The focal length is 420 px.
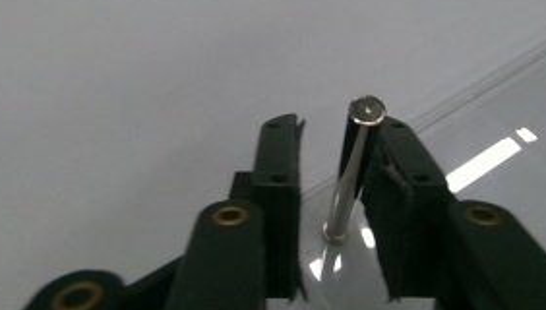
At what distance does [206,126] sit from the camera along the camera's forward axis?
150mm

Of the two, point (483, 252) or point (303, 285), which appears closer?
point (483, 252)

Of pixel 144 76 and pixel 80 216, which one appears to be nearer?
pixel 80 216

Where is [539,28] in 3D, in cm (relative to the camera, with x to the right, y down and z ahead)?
(10.9, -5.2, 16.3)

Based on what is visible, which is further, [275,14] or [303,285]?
[275,14]

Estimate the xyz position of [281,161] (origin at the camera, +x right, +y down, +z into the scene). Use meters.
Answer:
(0.002, 0.001, 0.084)

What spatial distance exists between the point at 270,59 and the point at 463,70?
0.074 meters

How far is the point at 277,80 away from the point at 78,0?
0.325ft

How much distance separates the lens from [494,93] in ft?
0.493

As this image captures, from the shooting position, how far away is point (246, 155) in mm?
144

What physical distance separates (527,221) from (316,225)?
68 millimetres

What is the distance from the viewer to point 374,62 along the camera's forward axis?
0.159 metres

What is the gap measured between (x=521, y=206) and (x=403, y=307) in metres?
0.054

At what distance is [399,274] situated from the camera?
79 mm

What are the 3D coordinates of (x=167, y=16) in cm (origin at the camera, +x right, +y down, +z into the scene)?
(-4.5, -5.9, 17.6)

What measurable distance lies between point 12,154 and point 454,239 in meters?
0.146

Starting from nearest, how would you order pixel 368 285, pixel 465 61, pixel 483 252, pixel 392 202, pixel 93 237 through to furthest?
pixel 483 252
pixel 392 202
pixel 368 285
pixel 93 237
pixel 465 61

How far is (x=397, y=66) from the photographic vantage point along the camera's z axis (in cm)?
15.8

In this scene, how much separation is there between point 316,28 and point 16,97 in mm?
119

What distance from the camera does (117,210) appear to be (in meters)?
0.138

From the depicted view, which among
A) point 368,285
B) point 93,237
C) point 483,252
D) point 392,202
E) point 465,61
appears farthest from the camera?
point 465,61

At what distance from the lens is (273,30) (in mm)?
169

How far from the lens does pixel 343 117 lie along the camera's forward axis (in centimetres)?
14.9
